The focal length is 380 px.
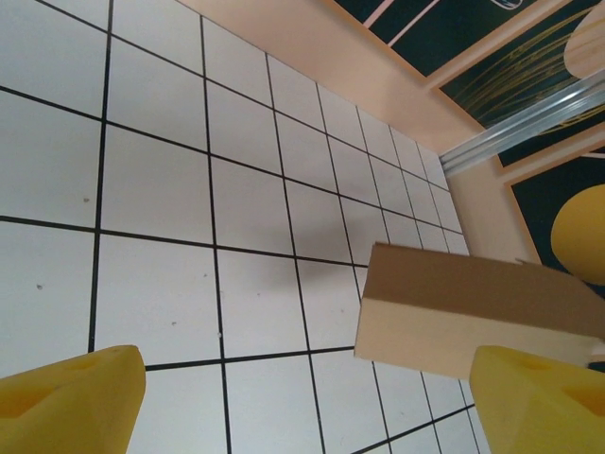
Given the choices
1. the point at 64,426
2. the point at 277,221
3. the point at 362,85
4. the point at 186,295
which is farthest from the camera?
the point at 362,85

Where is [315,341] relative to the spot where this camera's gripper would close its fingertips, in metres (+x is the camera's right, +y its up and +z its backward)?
(0.014, -0.082, -0.292)

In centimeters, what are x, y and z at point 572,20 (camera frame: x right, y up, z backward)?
(40.0, 30.7, -54.6)

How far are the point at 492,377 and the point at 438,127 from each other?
29.21 inches

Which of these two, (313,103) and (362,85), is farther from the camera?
(362,85)

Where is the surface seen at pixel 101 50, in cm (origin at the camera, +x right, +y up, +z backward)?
(-18.0, 16.2, -33.5)

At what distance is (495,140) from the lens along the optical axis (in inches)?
30.79

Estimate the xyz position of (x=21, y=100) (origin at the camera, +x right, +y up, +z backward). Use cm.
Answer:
(-20.6, 9.4, -27.3)

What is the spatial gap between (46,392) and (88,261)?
0.220 metres

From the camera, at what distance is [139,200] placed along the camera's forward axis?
0.308m

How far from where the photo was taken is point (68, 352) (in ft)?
0.775

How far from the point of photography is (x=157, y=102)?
0.357 m

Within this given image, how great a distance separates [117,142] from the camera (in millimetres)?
313

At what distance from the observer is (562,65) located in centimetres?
63.2

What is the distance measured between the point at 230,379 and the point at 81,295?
0.131 m

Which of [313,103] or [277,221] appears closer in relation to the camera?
[277,221]

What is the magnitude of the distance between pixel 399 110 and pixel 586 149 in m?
0.355

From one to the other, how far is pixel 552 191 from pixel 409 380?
1.636 feet

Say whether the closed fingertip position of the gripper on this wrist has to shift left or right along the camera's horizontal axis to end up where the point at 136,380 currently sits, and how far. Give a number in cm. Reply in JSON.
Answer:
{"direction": "left", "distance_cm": 4.2}

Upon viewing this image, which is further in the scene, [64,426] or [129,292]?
[129,292]

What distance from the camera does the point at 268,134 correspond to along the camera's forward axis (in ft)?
1.494

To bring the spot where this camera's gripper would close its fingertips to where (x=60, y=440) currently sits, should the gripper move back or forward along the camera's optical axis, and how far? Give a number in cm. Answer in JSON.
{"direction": "back", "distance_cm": 3.0}

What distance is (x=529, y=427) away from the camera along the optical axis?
72mm

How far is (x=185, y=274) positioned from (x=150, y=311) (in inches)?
1.71

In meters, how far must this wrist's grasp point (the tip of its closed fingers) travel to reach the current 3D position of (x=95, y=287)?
0.222

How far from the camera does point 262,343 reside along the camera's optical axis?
0.339m

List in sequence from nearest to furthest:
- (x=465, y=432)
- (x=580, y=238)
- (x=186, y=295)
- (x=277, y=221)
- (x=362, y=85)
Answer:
(x=186, y=295), (x=277, y=221), (x=465, y=432), (x=362, y=85), (x=580, y=238)
